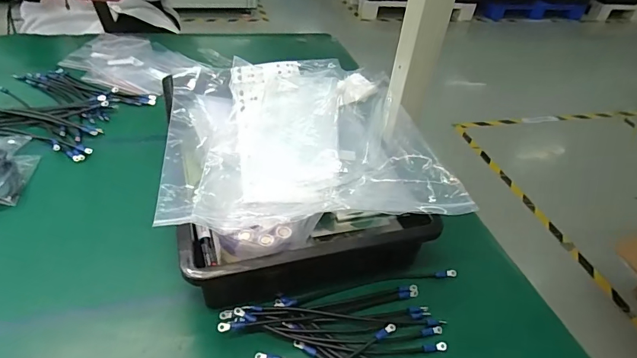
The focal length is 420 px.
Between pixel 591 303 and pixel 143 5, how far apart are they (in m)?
1.670

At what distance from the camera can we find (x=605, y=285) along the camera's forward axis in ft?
5.001

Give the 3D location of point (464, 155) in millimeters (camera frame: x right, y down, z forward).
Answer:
(766, -123, 2237)

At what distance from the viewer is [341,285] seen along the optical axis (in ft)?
1.607

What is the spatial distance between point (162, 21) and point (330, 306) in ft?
3.069

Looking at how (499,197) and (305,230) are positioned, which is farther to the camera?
(499,197)

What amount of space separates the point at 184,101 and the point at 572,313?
5.009ft

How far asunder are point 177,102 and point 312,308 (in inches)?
15.29

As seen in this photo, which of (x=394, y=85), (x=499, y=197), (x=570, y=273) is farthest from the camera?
(x=499, y=197)

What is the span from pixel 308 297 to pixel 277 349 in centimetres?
6.7

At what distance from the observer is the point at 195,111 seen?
66.3 cm

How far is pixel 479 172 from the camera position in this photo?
2.068m

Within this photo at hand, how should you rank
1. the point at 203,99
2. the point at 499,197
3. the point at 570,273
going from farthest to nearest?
the point at 499,197
the point at 570,273
the point at 203,99

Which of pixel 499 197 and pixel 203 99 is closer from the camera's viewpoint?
pixel 203 99

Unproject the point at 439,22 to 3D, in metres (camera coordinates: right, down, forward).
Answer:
(0.142, -0.184, 0.499)

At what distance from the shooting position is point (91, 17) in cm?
102.7

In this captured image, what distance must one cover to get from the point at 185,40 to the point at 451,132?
1.733 meters

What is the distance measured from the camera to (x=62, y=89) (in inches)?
30.79

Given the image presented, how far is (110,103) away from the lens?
0.748 meters

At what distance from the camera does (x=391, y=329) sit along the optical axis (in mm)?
448

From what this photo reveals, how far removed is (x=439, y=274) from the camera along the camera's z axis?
52.4cm

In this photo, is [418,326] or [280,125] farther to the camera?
[280,125]

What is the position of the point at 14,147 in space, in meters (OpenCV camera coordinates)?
(-0.463, -0.048, 0.647)
